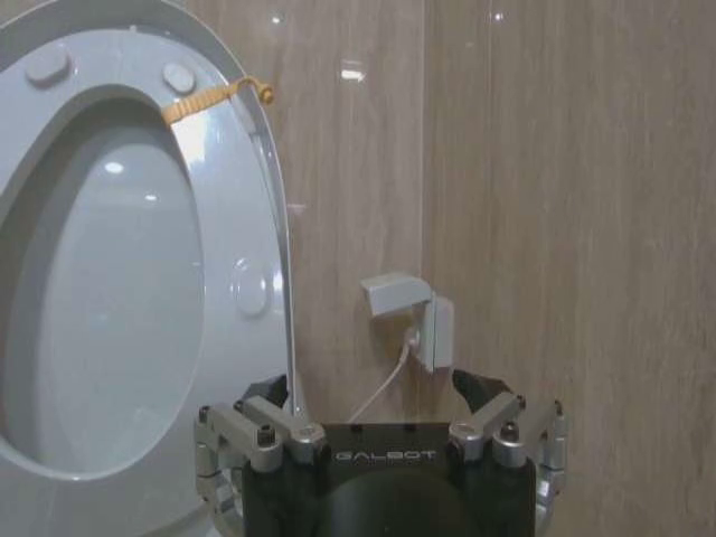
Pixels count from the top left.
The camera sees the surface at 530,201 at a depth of 52 cm.
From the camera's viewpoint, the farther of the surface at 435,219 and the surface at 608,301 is the surface at 435,219.
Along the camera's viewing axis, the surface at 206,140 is 39 cm out.
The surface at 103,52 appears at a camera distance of 39 cm.
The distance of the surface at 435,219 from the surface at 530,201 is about 26 cm.
